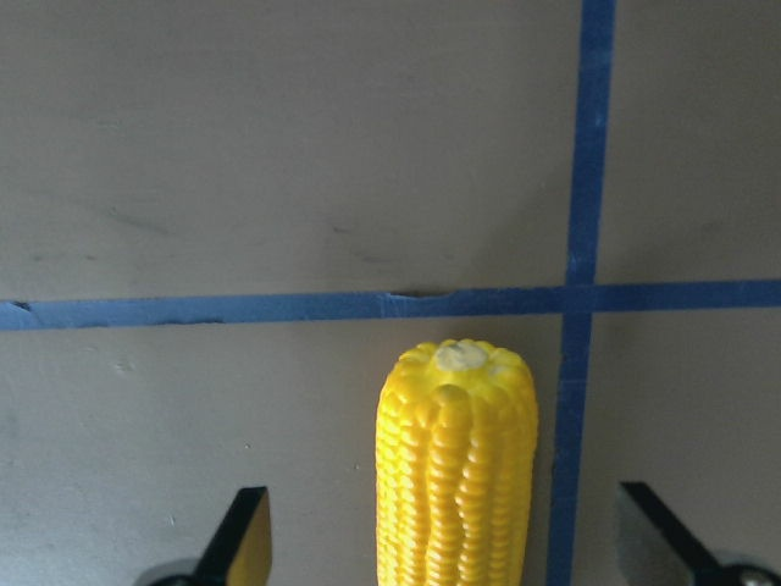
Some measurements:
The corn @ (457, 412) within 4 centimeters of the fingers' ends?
yep
